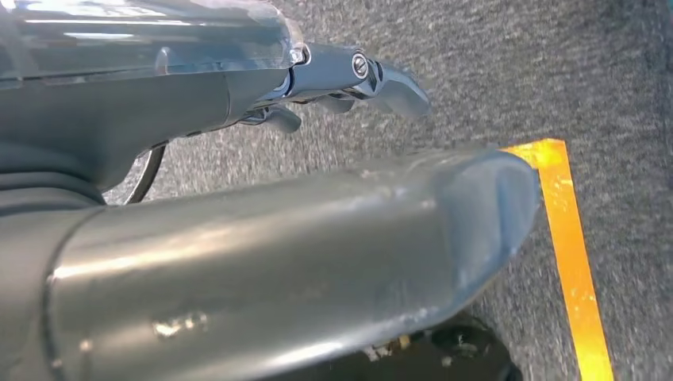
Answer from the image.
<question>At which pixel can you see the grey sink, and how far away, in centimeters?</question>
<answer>The camera can't see the grey sink from here.</answer>
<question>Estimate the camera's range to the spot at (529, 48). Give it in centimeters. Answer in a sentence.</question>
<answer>That's 26.9 cm.</answer>
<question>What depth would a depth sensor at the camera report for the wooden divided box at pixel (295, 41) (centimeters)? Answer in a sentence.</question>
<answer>I can't answer that: there isn't a wooden divided box in the photo.</answer>
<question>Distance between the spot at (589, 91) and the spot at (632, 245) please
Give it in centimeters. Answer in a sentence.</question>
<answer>That's roughly 11.8 cm.</answer>
